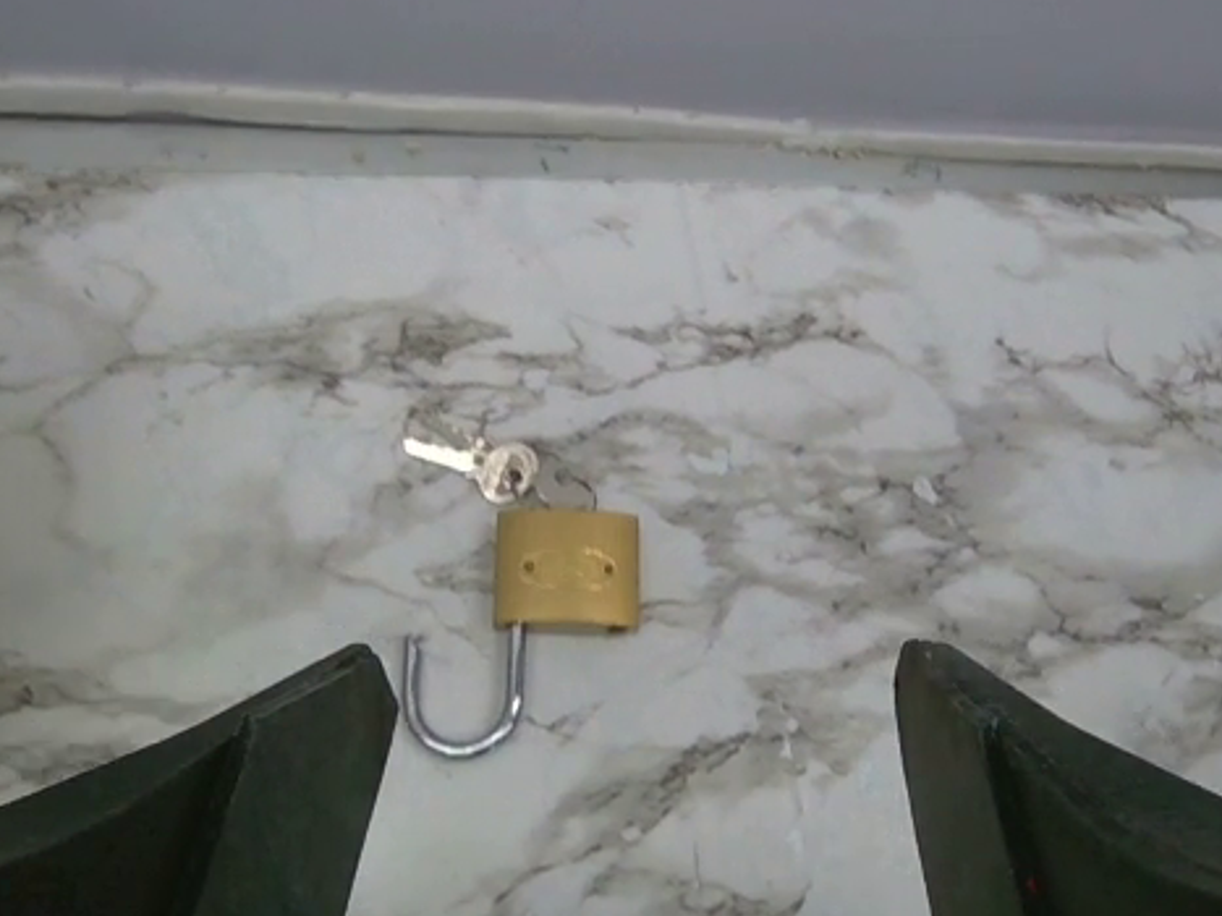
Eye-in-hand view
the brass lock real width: 47 millimetres.
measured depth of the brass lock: 337 millimetres.
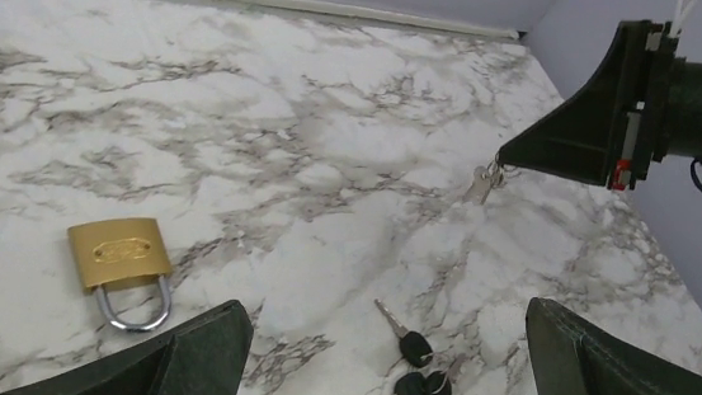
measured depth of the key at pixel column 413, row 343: 383 millimetres.
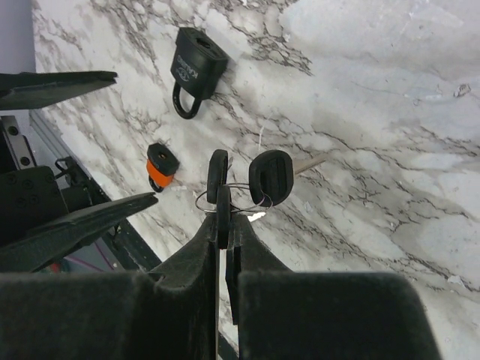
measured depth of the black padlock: 274 millimetres.
